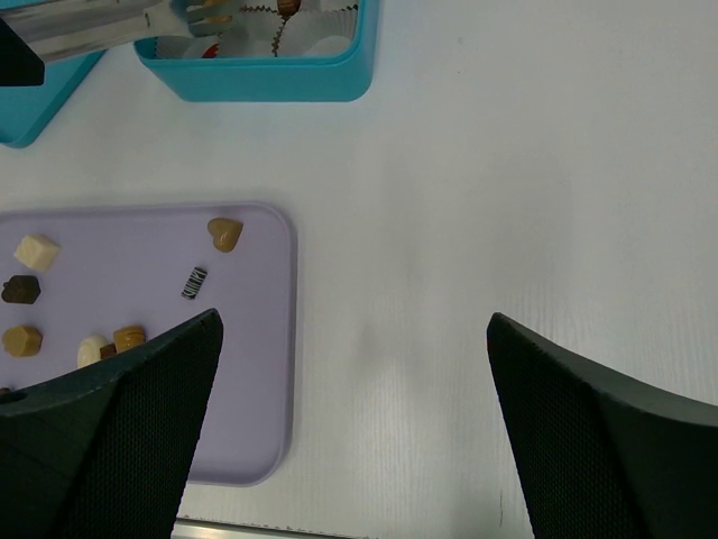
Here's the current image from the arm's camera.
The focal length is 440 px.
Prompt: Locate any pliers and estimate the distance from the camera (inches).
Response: I can't see the pliers here.

Prompt: Give a pixel on any box, and its distance along the optical axis in inches.
Response: column 258, row 81, 13.6 in

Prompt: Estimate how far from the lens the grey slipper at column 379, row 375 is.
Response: I can't spot any grey slipper.

Prompt: Along the viewing direction, how far away is the spot at column 187, row 174?
Response: 15.0 in.

Prompt: Point to any tray.
Response: column 258, row 382

